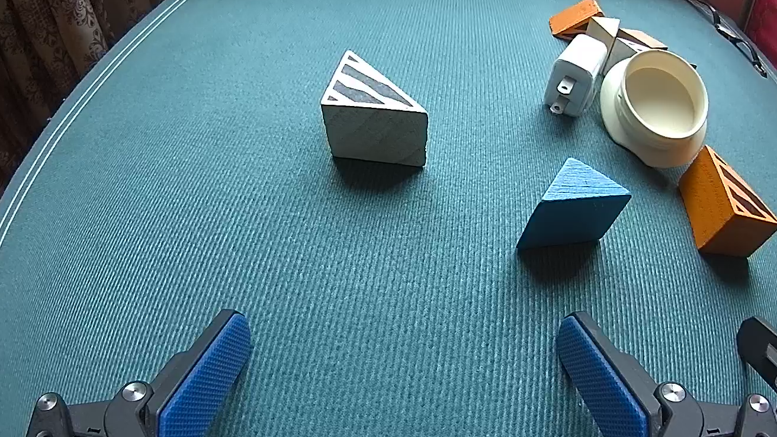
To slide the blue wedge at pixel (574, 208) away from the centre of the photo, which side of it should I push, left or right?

Left.

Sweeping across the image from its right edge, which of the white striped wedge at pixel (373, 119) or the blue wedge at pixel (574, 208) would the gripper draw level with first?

The blue wedge.

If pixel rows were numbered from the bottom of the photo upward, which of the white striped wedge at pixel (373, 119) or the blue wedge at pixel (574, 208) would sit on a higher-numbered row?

The white striped wedge.

